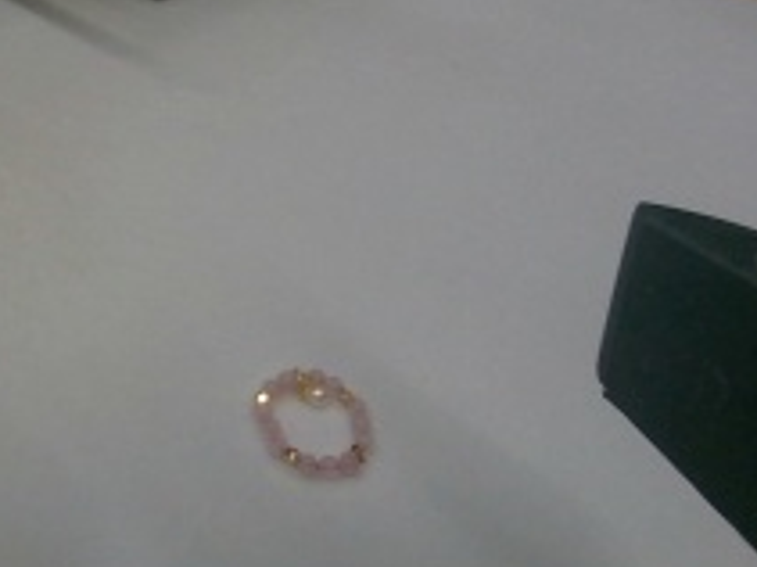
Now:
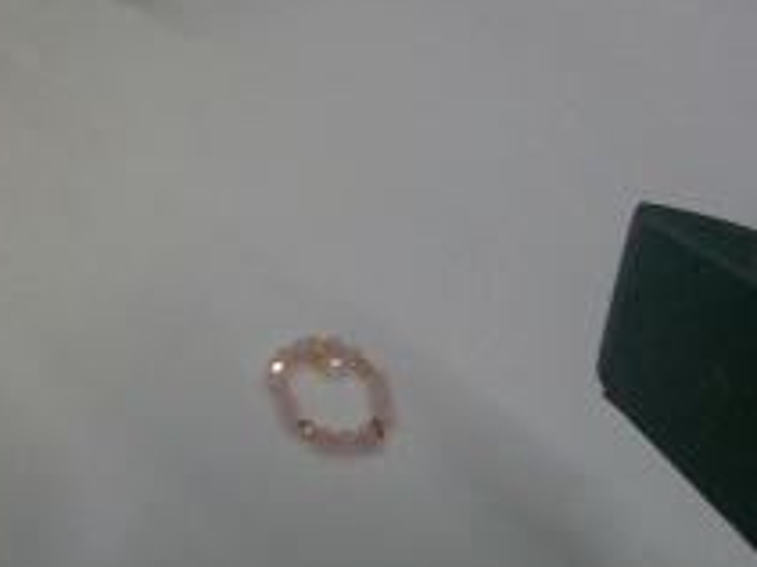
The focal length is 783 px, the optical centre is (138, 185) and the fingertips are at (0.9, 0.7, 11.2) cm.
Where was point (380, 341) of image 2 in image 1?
[360, 371]
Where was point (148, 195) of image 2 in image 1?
[139, 236]
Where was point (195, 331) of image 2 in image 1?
[184, 365]
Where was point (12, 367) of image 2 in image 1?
[6, 398]
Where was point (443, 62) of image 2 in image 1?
[420, 106]
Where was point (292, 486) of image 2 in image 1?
[277, 510]
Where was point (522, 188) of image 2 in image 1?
[500, 222]
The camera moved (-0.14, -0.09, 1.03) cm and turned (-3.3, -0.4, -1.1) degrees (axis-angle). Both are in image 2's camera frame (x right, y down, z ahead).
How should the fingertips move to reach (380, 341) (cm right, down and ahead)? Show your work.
Match in image 1: (360, 371)
Lens distortion: small
Without the rotation = (360, 371) rotated by (3.3, 0.4, 1.1) degrees = (360, 328)
Parallax in x = 360 - 380 = -20 px
Pixels from centre = 360 - 138 = 222 px
Depth = (focal length * move right - pixels from centre * move ahead) / parallax = (783 * (-0.14) - 222 * 1.03) / (-20) = (-109.62 - 228.66) / (-20) = -338.28 / (-20) = 16.9 cm
Right of the camera = (x - centre x) * depth / focal length = (380 - 138) * 16.9 / 783 = 5.2 cm
Down from the camera = (y - centre y) * depth / focal length = (341 - 185) * 16.9 / 783 = 3.4 cm
From the fingertips = (right, down, depth) - fingertips = (5.2, 3.4, 16.9) - (0.9, 0.7, 11.2) = (4.3, 2.7, 5.7) cm
Between the fingers? no
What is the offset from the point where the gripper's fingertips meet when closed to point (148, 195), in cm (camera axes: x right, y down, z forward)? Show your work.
Match in image 1: (139, 236)
Lens distortion: small
Without the rotation = (139, 236) rotated by (3.3, 0.4, 1.1) degrees = (144, 191)
Parallax in x = 144 - 148 = -4 px, too small to triangulate
Estimated depth ~ 21.2 cm
Right of the camera = (x - centre x) * depth / focal length = (148 - 138) * 21.2 / 783 = 0.3 cm
Down from the camera = (y - centre y) * depth / focal length = (195 - 185) * 21.2 / 783 = 0.3 cm
From the fingertips = (right, down, depth) - fingertips = (0.3, 0.3, 21.2) - (0.9, 0.7, 11.2) = (-0.6, -0.4, 10.0) cm
Between the fingers? no
